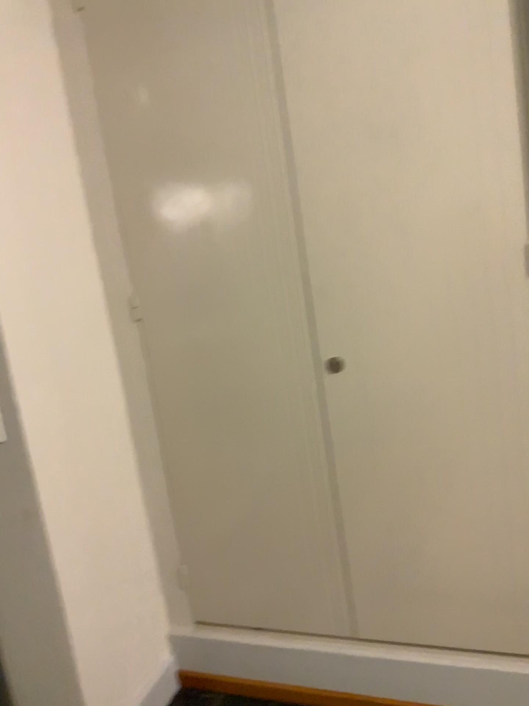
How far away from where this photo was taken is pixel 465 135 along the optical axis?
4.81 ft

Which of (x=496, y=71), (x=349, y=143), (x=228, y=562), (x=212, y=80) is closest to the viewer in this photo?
(x=496, y=71)

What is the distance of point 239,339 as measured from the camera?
71.5 inches

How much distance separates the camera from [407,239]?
157 centimetres

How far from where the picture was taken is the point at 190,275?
72.3 inches

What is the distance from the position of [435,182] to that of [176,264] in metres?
0.81

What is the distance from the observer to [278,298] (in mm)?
1742

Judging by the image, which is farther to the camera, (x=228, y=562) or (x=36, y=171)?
(x=228, y=562)

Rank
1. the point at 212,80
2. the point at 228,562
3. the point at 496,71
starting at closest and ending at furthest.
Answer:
the point at 496,71
the point at 212,80
the point at 228,562

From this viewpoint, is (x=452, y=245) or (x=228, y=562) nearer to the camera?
(x=452, y=245)

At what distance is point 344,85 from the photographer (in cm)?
155

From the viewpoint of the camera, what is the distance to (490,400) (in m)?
1.57

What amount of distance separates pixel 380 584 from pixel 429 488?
0.37m

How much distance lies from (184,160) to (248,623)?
1.56m

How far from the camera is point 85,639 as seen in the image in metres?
1.69

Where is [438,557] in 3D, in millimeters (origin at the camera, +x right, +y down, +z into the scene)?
(515, 623, 1721)

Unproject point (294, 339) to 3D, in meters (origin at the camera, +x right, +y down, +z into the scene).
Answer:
(0.09, -0.02, 1.75)

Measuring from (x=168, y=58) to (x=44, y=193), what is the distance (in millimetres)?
539

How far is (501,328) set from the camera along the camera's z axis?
1.53 meters

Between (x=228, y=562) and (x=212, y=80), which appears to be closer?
(x=212, y=80)

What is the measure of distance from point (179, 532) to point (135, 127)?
136 cm

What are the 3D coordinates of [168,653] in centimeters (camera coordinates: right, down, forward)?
(-34, 109, 207)

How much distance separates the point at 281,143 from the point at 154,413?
966 mm
